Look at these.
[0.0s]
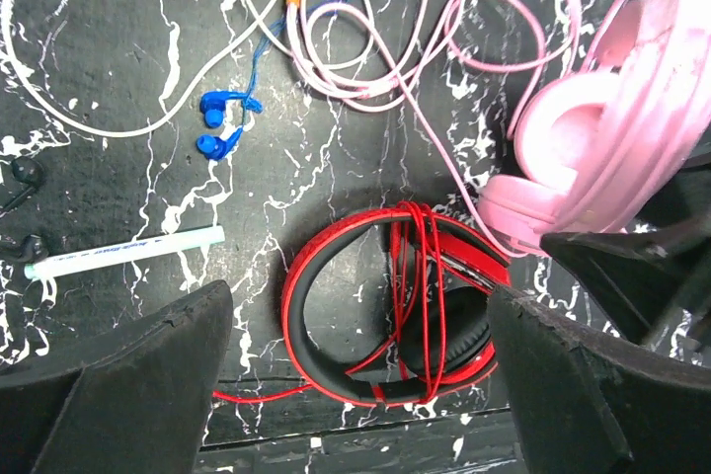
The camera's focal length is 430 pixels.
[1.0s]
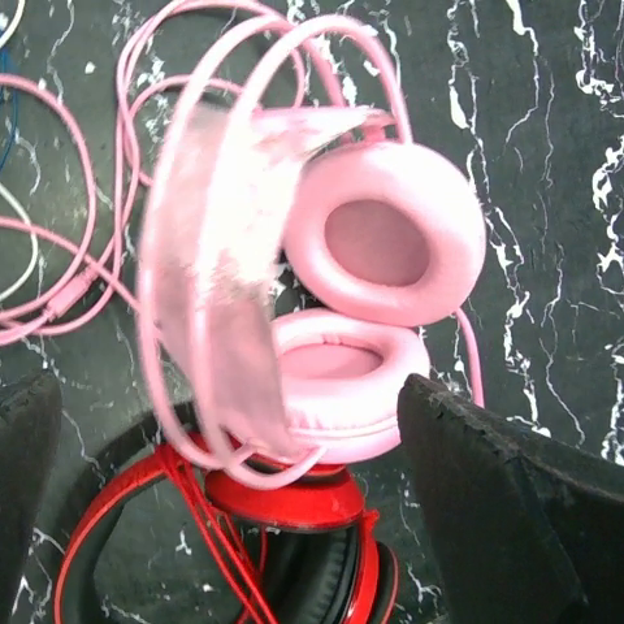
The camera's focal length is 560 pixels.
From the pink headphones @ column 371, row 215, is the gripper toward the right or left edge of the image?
Left.
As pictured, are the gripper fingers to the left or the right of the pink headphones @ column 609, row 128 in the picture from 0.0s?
Left.
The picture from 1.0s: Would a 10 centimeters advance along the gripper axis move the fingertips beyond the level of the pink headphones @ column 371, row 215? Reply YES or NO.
NO.
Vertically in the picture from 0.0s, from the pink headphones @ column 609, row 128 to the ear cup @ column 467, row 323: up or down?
Down.
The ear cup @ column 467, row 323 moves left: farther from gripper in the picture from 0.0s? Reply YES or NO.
NO.
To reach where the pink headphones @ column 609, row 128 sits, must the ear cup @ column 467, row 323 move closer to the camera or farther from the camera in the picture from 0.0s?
Closer.
